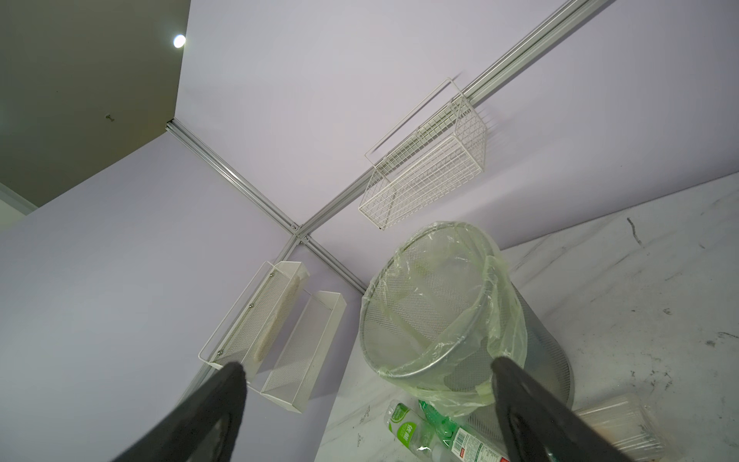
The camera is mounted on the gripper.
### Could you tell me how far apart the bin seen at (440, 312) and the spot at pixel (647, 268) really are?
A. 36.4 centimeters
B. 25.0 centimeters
A. 36.4 centimeters

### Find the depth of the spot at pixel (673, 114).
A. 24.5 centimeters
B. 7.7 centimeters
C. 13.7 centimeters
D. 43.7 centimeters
D. 43.7 centimeters

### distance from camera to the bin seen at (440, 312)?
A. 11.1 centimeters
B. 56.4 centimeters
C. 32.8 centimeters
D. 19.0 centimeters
B. 56.4 centimeters

